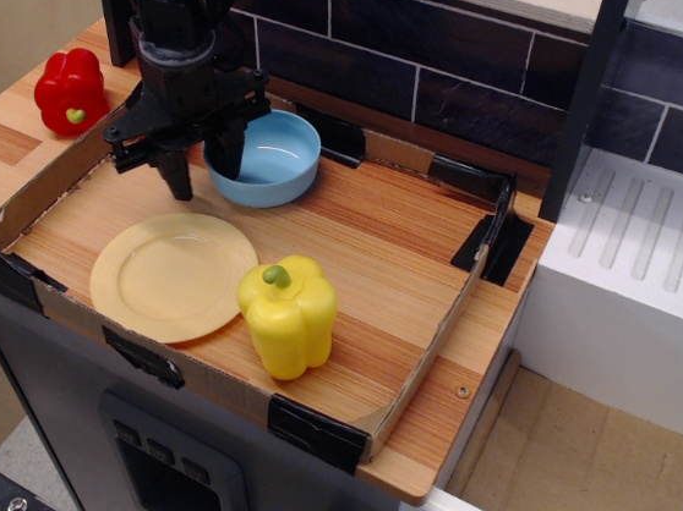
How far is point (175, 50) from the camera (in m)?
0.382
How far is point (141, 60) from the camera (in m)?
0.421
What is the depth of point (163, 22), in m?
0.370
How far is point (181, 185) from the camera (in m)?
0.451
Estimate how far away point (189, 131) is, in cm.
43.7
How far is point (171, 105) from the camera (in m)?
0.407
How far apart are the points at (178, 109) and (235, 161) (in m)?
0.064
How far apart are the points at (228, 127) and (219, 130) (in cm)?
0.7
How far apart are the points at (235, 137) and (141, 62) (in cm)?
6.9
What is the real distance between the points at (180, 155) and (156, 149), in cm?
1.5
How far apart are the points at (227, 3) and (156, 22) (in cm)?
3.9
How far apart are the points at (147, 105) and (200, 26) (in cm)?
6.7
